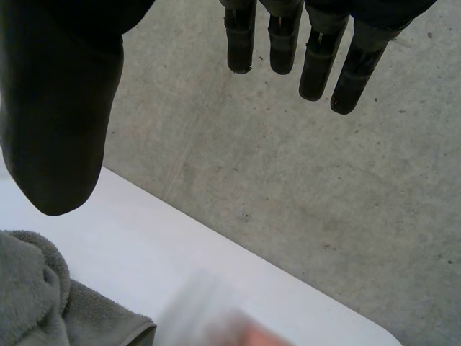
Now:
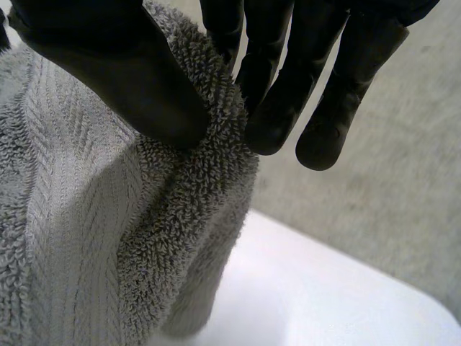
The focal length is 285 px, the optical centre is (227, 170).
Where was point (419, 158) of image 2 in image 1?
[389, 208]
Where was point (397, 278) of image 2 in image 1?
[361, 313]
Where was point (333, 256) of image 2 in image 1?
[306, 291]
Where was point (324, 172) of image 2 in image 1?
[303, 213]
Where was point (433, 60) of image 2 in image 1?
[407, 123]
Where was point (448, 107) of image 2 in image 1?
[417, 166]
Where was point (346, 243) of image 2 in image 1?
[318, 279]
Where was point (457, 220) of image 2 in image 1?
[416, 265]
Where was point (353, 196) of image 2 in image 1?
[327, 237]
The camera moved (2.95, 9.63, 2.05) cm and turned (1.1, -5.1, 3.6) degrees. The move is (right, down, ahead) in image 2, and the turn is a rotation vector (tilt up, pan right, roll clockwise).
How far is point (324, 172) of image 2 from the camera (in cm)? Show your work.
Same point in image 1: (303, 213)
Lens distortion: small
Corrected for the turn = (303, 213) rotated by (-1.1, 5.1, -3.6) degrees = (334, 214)
Shift in y = 214 - 172 = 42 px
Pixels from centre = 214 - 170 = 44 px
Depth = (focal length * move down - pixels from centre * move ahead) / shift = (285 * 9.63 - 44 * 2.05) / 42 = (2744.55 - 90.2) / 42 = 2654.35 / 42 = 63.2 cm
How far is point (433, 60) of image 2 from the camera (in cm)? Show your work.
Same point in image 1: (407, 123)
Lens distortion: small
Corrected for the turn = (407, 123) rotated by (-1.1, 5.1, -3.6) degrees = (441, 113)
Shift in y = 113 - 60 = 53 px
Pixels from centre = 113 - 170 = -57 px
Depth = (focal length * move down - pixels from centre * move ahead) / shift = (285 * 9.63 - (-57) * 2.05) / 53 = (2744.55 - (-116.85)) / 53 = 2861.4 / 53 = 54.0 cm
